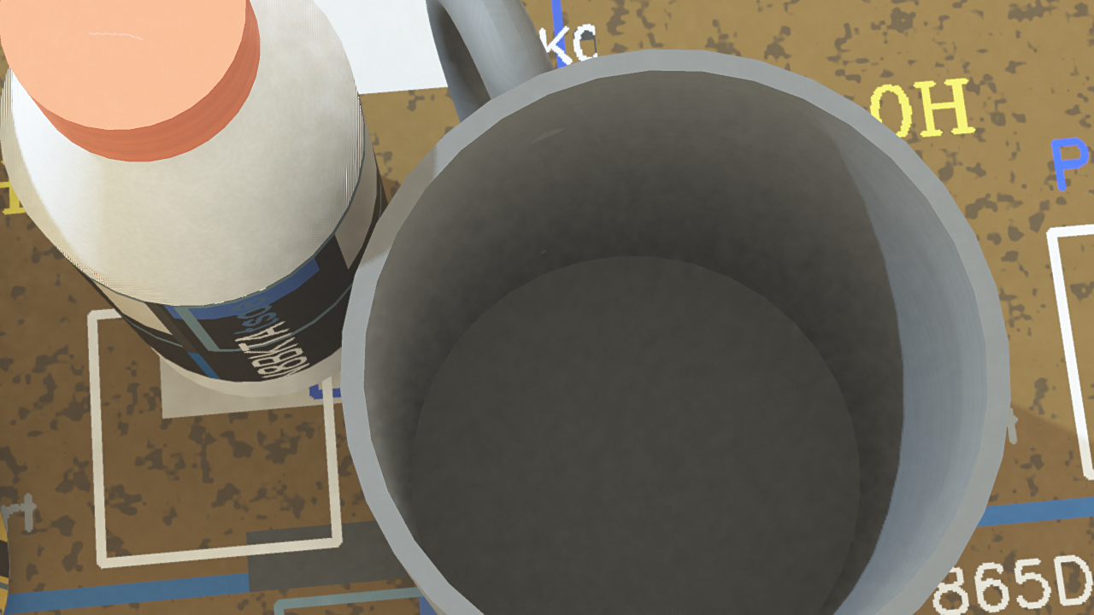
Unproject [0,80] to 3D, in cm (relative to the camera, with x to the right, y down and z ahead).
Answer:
(-10.3, -4.3, 36.3)

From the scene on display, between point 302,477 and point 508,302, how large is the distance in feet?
0.16

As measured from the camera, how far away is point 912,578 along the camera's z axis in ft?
0.79

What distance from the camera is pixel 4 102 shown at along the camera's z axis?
0.27 meters

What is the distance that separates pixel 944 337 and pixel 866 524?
0.07 meters

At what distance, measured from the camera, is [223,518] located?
0.34 m

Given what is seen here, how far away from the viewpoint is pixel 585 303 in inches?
13.77

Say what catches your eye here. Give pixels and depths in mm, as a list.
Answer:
- mug (668, 343): 348 mm

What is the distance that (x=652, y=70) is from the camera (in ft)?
0.84

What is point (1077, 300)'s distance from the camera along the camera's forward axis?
13.96 inches

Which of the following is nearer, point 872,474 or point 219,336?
point 219,336

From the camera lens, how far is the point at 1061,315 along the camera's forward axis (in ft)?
1.16

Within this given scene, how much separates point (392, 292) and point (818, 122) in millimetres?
62

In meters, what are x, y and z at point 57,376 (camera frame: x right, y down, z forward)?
(-0.089, 0.012, 0.350)

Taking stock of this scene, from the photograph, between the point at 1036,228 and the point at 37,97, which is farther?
the point at 1036,228

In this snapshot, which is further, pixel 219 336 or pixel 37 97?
pixel 219 336

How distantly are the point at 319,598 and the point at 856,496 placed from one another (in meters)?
0.10

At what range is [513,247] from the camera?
1.052ft
